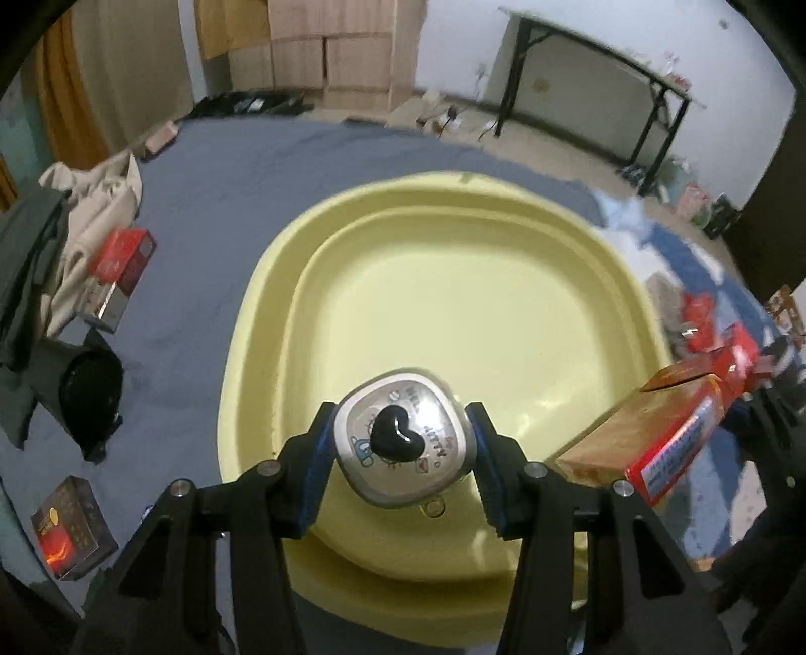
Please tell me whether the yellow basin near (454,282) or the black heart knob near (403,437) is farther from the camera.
The yellow basin
